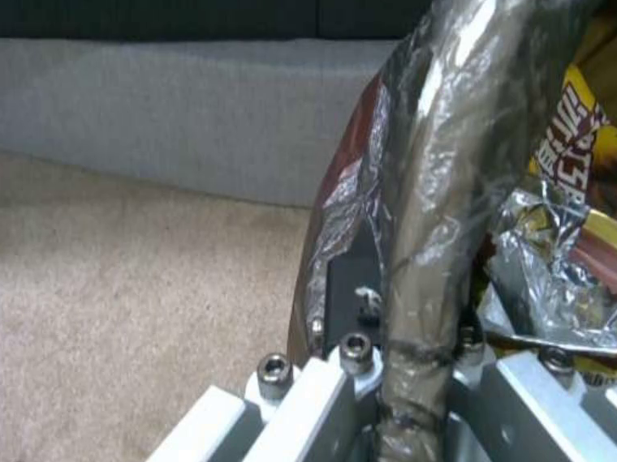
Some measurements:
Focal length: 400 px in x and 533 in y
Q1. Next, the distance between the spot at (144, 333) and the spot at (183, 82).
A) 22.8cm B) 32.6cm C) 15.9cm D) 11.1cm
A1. A

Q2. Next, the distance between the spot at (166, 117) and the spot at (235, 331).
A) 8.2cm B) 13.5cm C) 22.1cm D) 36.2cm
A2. C

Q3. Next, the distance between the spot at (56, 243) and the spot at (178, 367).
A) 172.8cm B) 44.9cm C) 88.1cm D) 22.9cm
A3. D

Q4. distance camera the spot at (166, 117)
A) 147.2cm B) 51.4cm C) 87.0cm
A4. B

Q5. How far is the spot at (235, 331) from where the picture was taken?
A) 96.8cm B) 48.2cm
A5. B

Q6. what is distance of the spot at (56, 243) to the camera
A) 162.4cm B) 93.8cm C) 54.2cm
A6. C

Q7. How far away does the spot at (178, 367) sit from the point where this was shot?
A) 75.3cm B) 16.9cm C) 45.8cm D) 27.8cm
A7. C

